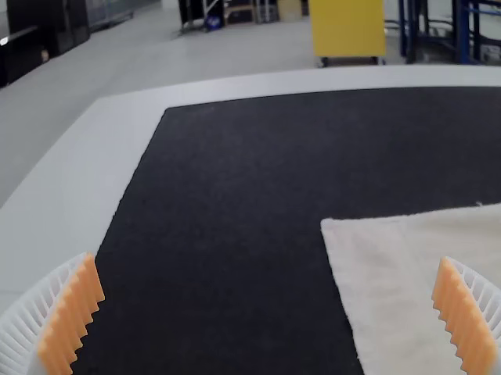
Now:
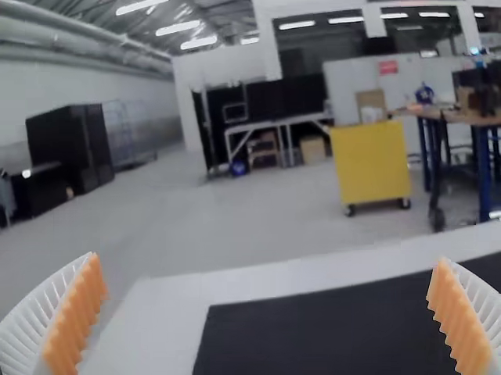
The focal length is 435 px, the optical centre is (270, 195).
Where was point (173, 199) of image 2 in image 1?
[146, 52]
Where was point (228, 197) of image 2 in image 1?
[202, 48]
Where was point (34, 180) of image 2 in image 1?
[10, 46]
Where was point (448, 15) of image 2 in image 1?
out of view
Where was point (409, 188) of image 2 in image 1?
[384, 49]
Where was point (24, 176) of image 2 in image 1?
[1, 43]
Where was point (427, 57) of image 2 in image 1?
out of view
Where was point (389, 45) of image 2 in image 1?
out of view
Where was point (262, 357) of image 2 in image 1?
[214, 147]
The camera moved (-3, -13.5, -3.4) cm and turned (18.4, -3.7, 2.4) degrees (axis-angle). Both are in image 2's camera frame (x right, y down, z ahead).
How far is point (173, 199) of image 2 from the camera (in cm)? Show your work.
Same point in image 1: (146, 52)
Lens distortion: too large to triangulate
Depth by eye ≈ 607.6 cm
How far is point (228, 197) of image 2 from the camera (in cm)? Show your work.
Same point in image 1: (202, 48)
Lens distortion: too large to triangulate
Depth by eye ≈ 583.1 cm
